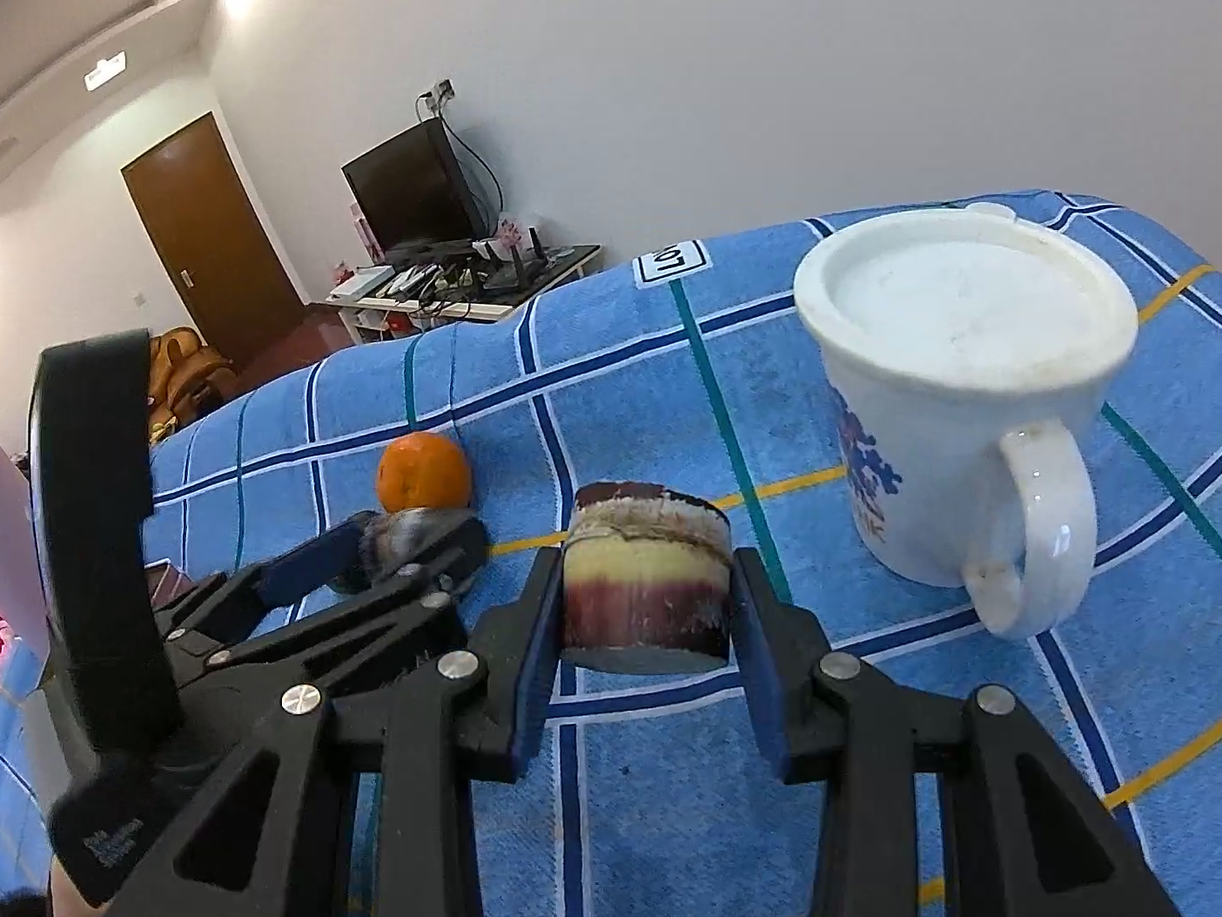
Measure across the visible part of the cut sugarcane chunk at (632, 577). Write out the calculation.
Real size: about 3.1 cm
Opposite edges: (564, 575), (730, 581)
Size in pixels = sqrt((730 - 564)^2 + (581 - 575)^2) = 166 px
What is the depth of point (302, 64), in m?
1.72
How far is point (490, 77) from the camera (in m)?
1.29
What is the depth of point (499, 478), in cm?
25.3
